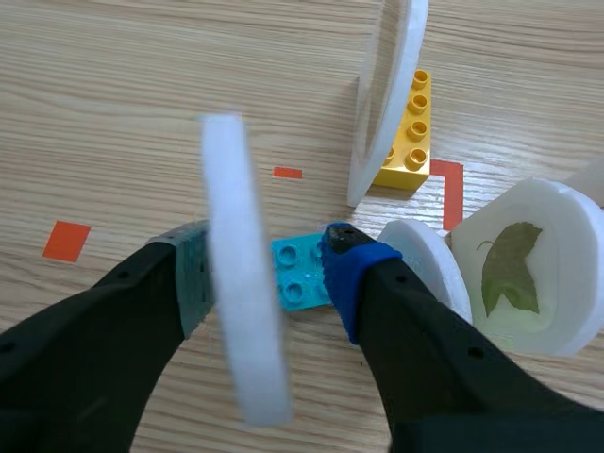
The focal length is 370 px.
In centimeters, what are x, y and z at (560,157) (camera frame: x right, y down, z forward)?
(14.8, -4.0, 21.5)

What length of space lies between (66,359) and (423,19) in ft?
0.437

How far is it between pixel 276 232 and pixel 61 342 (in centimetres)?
14.1

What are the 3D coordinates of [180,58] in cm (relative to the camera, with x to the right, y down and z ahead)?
(-8.1, -10.6, 23.2)

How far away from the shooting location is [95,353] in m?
0.069

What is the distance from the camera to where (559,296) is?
0.117 meters

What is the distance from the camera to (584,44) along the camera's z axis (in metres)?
0.242

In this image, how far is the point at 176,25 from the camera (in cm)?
24.1

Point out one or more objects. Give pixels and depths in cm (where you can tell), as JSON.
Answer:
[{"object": "turquoise brick", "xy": [303, 270], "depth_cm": 16.9}, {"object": "white round foam disc", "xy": [241, 284]}]

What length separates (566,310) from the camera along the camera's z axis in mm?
113

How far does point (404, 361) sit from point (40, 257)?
7.78 inches

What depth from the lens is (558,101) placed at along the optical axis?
226 mm

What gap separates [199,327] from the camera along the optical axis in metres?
0.183

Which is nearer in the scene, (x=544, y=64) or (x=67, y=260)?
(x=67, y=260)

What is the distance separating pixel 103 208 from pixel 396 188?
162mm

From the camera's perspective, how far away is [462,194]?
0.678ft

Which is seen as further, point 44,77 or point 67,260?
point 44,77

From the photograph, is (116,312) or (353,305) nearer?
(116,312)
